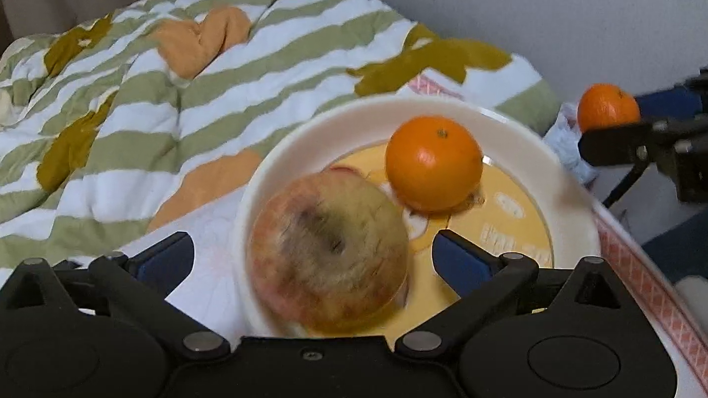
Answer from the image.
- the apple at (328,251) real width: 7.0 cm.
